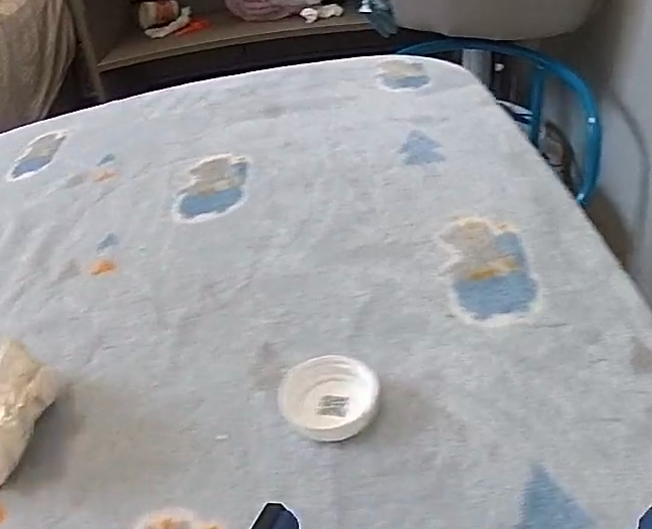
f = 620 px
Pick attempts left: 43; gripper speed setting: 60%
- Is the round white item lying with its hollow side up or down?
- It is lying with its hollow side facing up.
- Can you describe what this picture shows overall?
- A table covered with a pale grey cloth, patterned with blue, grey and orange figures, fills most of the view, and a small round white lid sits on it. Part of a crinkled, pale bag-like item shows at the left edge. Behind the table are a shelf with assorted items and a blue tubular frame near the wall.
- how much farther is pixel (142, 101) compared to pixel (345, 231)
In m, please.
- ~0.23 m
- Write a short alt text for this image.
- A small white lid rests on a table covered with a soft grey cloth printed with blue and orange figures.
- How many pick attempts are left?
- There are 43 pick attempts left.
